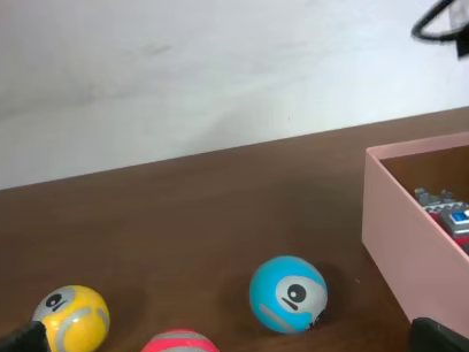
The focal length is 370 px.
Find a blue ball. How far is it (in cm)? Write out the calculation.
Pixel: (289, 291)
Edge pixels: (250, 295), (327, 295)
Size in pixels = 327 - 250 = 77 px
Real size ≈ 5.6 cm
Depth = focal length * real size / size in pixels = 370 * 5.6 / 77 = 26.9 cm
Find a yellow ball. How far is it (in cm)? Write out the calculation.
Pixel: (71, 311)
Edge pixels: (56, 290), (92, 350)
Size in pixels = sqrt((92 - 56)^2 + (350 - 290)^2) = 70 px
Real size ≈ 5.4 cm
Depth = focal length * real size / size in pixels = 370 * 5.4 / 70 = 28.5 cm
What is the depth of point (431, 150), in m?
0.321
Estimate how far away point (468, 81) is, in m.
0.592
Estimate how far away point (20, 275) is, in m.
0.413
